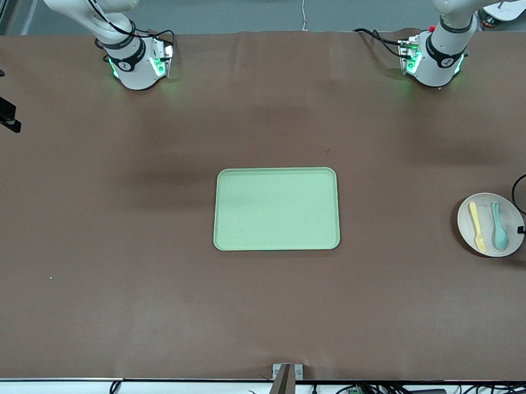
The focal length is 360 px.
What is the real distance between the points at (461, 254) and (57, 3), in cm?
132.6
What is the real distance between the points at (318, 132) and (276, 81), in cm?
25.1
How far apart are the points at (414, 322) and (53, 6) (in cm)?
131.2
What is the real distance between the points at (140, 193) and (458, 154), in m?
1.050
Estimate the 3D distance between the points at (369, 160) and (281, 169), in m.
0.293
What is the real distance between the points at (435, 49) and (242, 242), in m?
0.868
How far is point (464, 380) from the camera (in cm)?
95.3
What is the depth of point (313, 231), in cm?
110.4
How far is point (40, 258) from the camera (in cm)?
109.4
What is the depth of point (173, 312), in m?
1.031
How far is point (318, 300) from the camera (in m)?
1.033
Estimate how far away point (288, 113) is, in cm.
125.4
